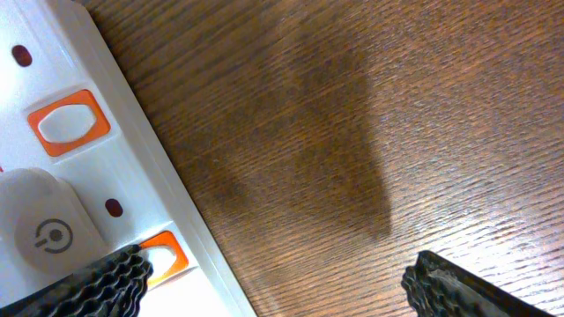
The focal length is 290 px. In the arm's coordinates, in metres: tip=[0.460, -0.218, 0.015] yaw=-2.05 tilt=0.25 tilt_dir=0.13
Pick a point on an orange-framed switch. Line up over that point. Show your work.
Orange-framed switch: at (163, 254)
Where the gripper would land: (287, 230)
Gap right in the picture: about -0.041 m
Gap up in the picture: about -0.001 m
Picture right, in the arm's axes = (cos(yaw), sin(yaw)) = (cos(-2.05), sin(-2.05)) = (-0.461, -0.887)
Picture up, in the arm's axes = (-sin(yaw), cos(yaw)) = (0.887, -0.461)
Move = gap right * picture right + gap up * picture up = -0.041 * (-0.461, -0.887) + (-0.001) * (0.887, -0.461) = (0.018, 0.037) m
Goal = tip + move = (0.460, -0.218) + (0.018, 0.037) = (0.478, -0.181) m
Length of the move = sqrt(0.018^2 + 0.037^2) = 0.041 m
Already lined up (within 0.02 m)? 0.041 >= 0.02, so no
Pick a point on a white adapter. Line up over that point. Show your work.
White adapter: at (44, 231)
Where the gripper would land: (287, 230)
Gap right in the picture: about -0.058 m
Gap up in the picture: about 0.019 m
Picture right, in the arm's axes = (cos(yaw), sin(yaw)) = (cos(-2.05), sin(-2.05)) = (-0.461, -0.887)
Picture up, in the arm's axes = (-sin(yaw), cos(yaw)) = (0.887, -0.461)
Move = gap right * picture right + gap up * picture up = -0.058 * (-0.461, -0.887) + 0.019 * (0.887, -0.461) = (0.044, 0.043) m
Goal = tip + move = (0.460, -0.218) + (0.044, 0.043) = (0.504, -0.175) m
Length of the move = sqrt(0.044^2 + 0.043^2) = 0.062 m
Already lined up (within 0.02 m)? 0.062 >= 0.02, so no
